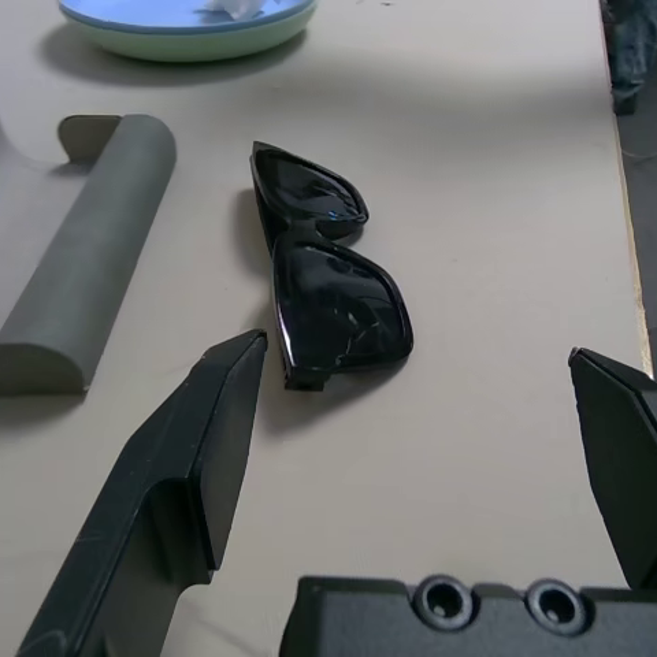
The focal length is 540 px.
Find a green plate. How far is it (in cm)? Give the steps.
Position in the image: (192, 49)
Edges: (82, 31), (303, 31)
Apparent size = 303 - 82 = 221 px
True size ≈ 15.1 cm
Distance from the camera = focal length · true size / apparent size = 540 · 15.1 / 221 = 36.9 cm
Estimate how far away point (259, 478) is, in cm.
16.9
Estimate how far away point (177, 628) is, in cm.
13.9
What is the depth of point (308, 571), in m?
0.150
